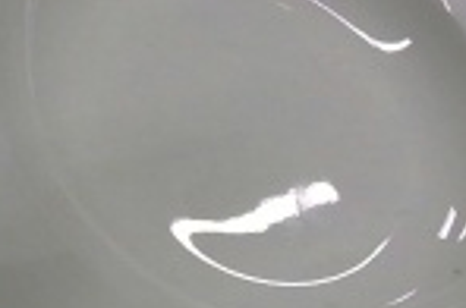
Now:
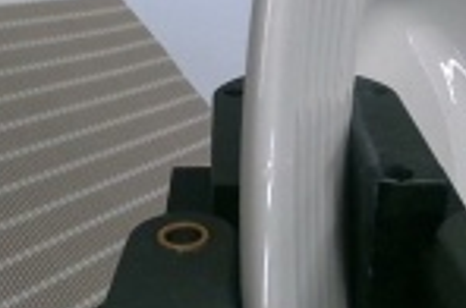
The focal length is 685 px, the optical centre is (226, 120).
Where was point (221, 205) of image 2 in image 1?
on the gripper
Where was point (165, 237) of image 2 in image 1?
on the gripper
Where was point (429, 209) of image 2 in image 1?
on the gripper
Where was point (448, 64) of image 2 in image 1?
out of view
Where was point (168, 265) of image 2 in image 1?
on the gripper
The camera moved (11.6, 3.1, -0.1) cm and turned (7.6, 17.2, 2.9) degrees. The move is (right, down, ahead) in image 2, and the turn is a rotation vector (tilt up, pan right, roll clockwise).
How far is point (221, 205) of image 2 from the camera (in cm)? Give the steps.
Match in image 1: it moves with the camera, so can't triangulate
Depth ≈ 8.7 cm
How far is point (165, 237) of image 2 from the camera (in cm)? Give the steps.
Match in image 1: it moves with the camera, so can't triangulate
Depth ≈ 7.8 cm
